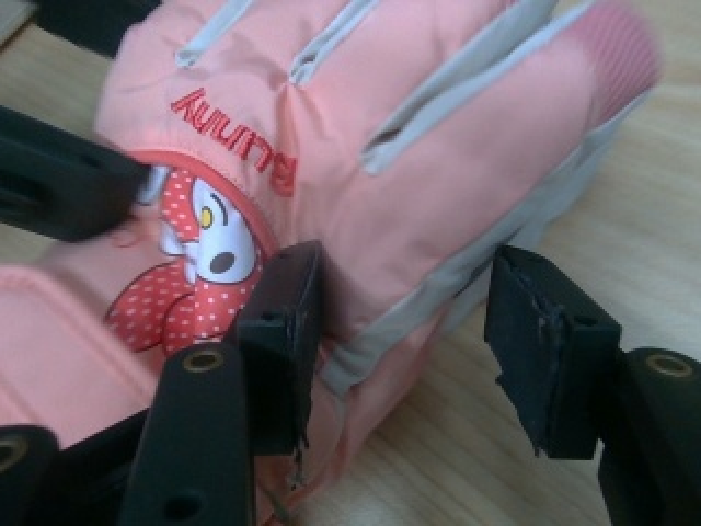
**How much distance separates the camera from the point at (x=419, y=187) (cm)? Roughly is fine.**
The depth is 9 centimeters.

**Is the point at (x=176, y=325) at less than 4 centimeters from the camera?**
No

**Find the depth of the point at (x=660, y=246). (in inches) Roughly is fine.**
Looks like 6 inches.

